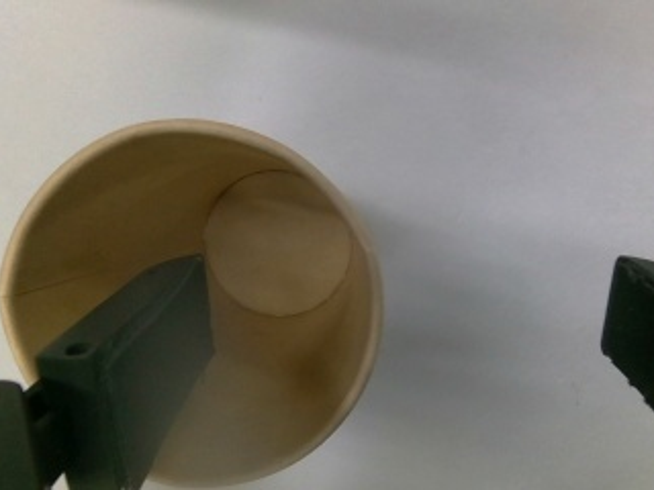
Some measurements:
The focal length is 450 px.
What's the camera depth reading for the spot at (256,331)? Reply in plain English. 153 millimeters from the camera.
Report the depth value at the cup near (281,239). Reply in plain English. The camera is 163 millimeters from the cup near (281,239).
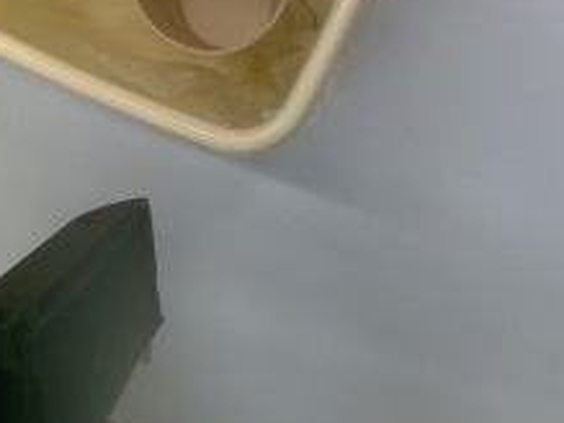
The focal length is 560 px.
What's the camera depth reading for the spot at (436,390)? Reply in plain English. 390 millimeters from the camera.
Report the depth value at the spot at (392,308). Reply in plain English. The camera is 378 millimeters from the spot at (392,308).
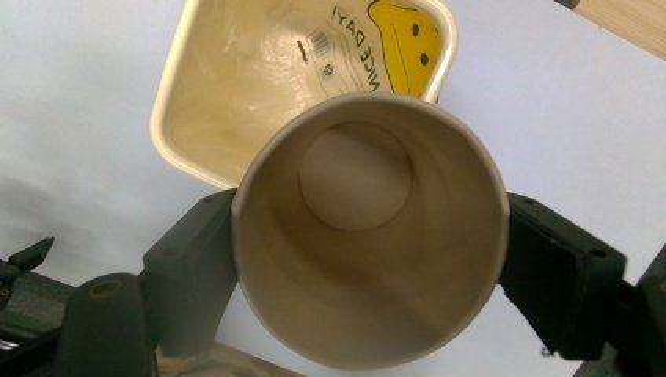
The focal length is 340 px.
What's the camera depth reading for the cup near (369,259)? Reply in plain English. 160 millimeters from the camera.
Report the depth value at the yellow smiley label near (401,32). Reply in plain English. The camera is 238 millimeters from the yellow smiley label near (401,32).
